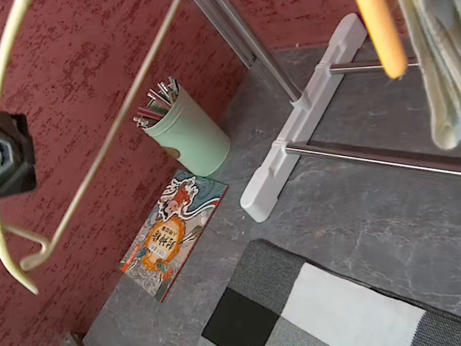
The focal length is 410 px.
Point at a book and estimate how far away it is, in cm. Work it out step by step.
Location: (165, 241)
Edges: (140, 284), (201, 177)
Size in the image = sqrt((201 - 140)^2 + (284 - 177)^2) = 123 px
Actual size: about 23.0 cm
Distance from the camera = focal length * actual size / size in the image = 410 * 23.0 / 123 = 76.7 cm
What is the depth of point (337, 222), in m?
0.570
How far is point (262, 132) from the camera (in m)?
0.799
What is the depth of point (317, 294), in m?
0.521
